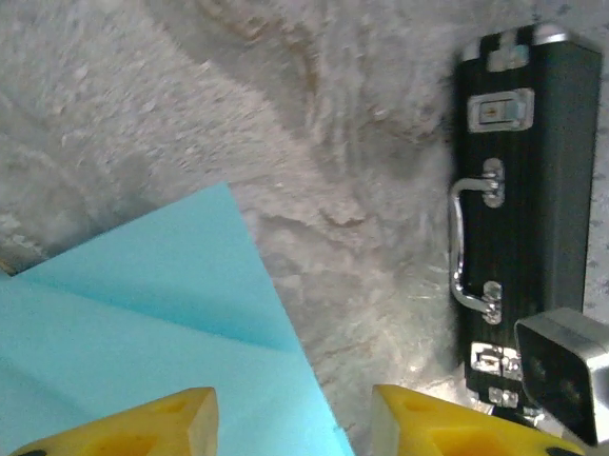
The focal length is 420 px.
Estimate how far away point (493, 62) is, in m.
0.280
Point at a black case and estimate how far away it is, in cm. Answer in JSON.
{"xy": [524, 137], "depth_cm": 27.8}
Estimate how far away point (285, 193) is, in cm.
19.0
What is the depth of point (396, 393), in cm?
8.4
